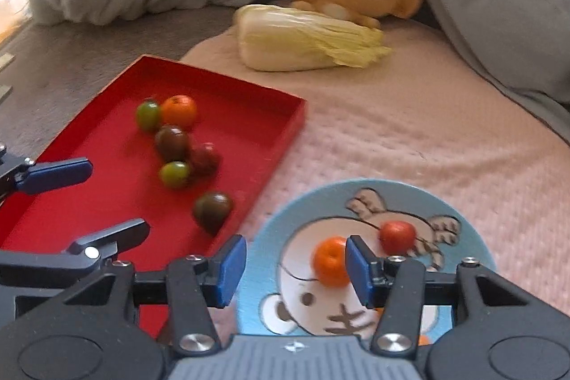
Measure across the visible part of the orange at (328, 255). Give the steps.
True span ≈ 3.7 cm
Opposite edges: (327, 238), (332, 287)
Span in the image = sqrt((332 - 327)^2 + (287 - 238)^2) = 49 px
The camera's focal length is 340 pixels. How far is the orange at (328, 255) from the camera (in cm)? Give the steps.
Distance from the camera = focal length * true span / span in the image = 340 * 3.7 / 49 = 25.7 cm
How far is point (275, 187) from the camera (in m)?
0.313
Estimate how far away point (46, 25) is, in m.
0.631
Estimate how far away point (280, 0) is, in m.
0.551
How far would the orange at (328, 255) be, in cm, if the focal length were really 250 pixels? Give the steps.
Distance from the camera = focal length * true span / span in the image = 250 * 3.7 / 49 = 18.9 cm
